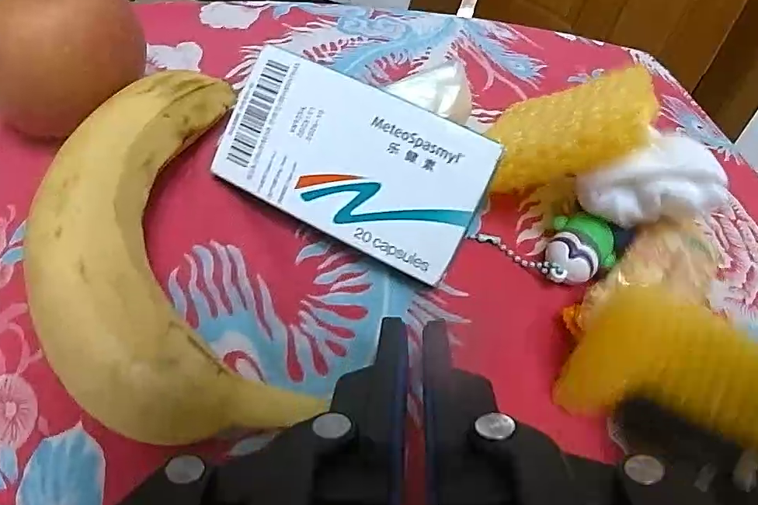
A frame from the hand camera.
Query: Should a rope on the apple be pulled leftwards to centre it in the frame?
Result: no
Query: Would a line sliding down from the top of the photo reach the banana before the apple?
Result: no
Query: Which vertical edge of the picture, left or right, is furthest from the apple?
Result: right
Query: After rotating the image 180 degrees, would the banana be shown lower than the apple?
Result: no
